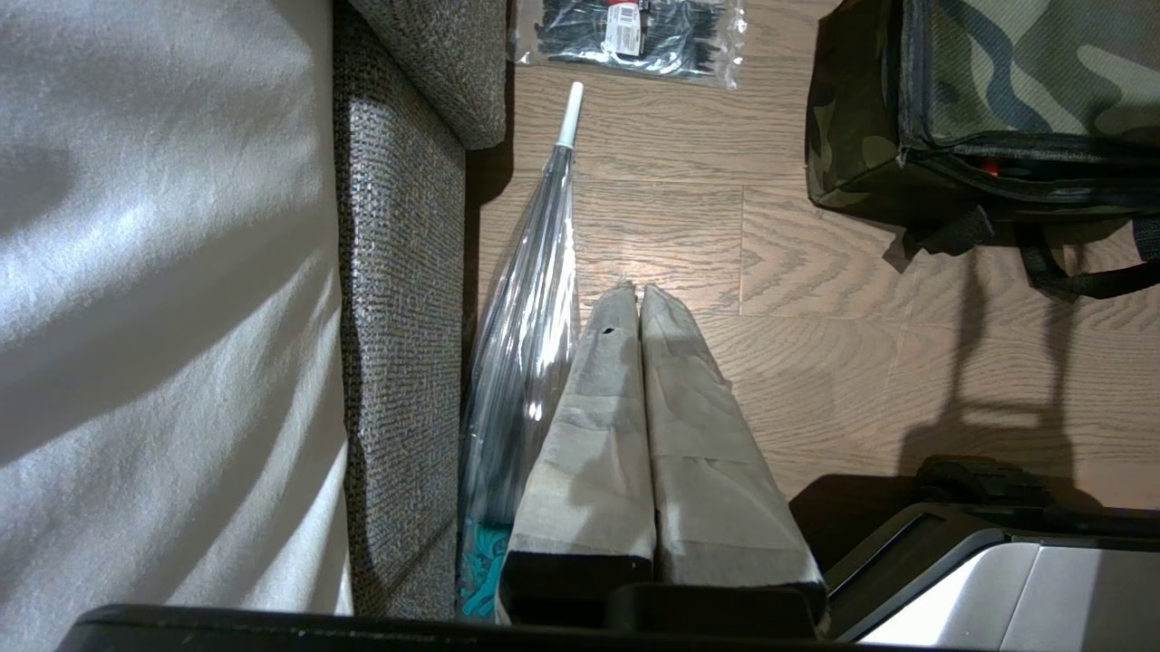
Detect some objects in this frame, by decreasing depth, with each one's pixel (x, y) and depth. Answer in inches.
clear plastic umbrella: [523, 355], 21.6 in
camouflage bag: [948, 122], 16.5 in
gray fabric sofa: [418, 84], 13.0 in
white blanket: [172, 431], 6.4 in

